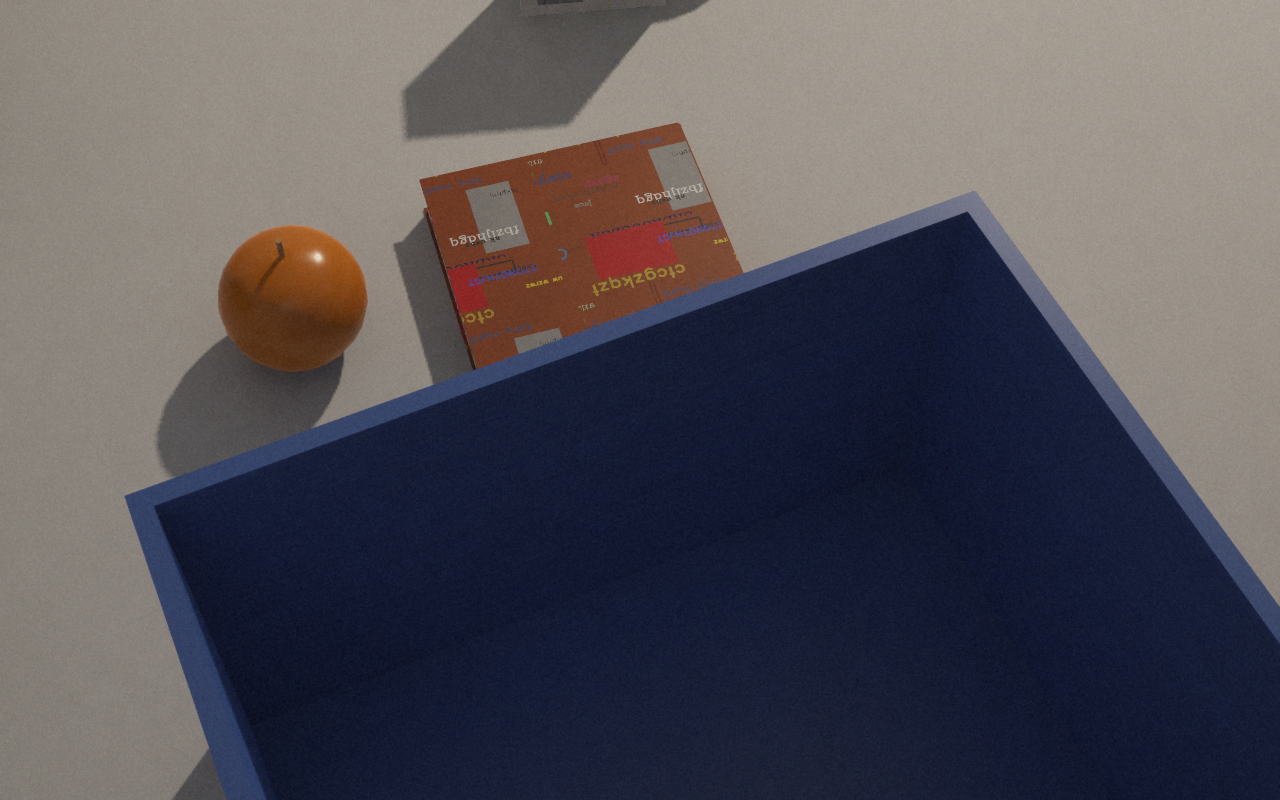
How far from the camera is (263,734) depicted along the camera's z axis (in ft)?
2.19

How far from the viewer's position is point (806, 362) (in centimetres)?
63.2

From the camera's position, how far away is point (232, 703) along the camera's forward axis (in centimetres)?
57.3

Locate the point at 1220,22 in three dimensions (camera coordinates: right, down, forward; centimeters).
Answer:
(29.6, -19.3, 89.0)

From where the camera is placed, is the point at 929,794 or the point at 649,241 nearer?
the point at 929,794

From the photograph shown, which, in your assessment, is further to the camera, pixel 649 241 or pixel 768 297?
pixel 649 241

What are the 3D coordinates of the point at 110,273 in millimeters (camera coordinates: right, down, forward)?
(-241, -58, 794)

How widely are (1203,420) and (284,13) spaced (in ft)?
1.61

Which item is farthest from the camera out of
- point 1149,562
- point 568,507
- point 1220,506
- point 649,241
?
point 649,241

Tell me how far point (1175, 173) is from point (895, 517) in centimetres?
24.3

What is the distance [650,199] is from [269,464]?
302 mm

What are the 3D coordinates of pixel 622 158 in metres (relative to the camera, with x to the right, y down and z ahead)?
(-0.008, -0.112, 0.807)

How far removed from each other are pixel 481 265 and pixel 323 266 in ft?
0.25

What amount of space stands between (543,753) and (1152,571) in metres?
0.24

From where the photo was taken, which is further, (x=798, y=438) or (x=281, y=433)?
(x=281, y=433)

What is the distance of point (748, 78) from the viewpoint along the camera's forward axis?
86.5 centimetres

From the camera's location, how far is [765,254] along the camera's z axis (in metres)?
0.80

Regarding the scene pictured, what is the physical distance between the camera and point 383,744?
0.67 m

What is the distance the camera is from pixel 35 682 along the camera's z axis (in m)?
0.68

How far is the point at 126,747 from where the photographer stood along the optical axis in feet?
2.19

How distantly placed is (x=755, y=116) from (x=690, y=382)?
0.28 meters

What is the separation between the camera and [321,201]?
81.9 centimetres

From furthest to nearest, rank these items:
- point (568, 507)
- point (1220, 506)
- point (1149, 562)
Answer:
point (1220, 506), point (568, 507), point (1149, 562)
